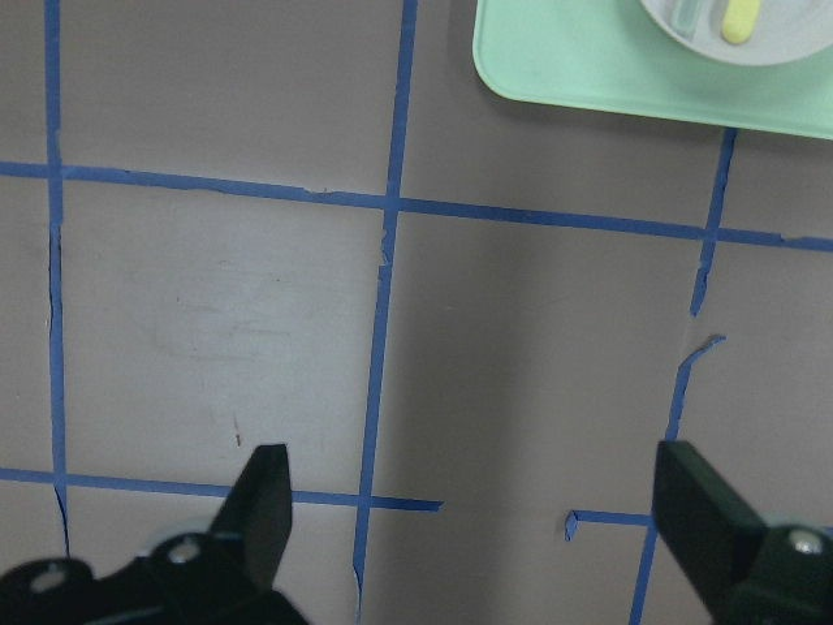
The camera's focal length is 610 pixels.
* **finger alignment to the plate at 794,29:** right 23.5 centimetres, up 17.4 centimetres
* **forward reach from the jaw tips to the plate at 794,29:** 30.5 centimetres
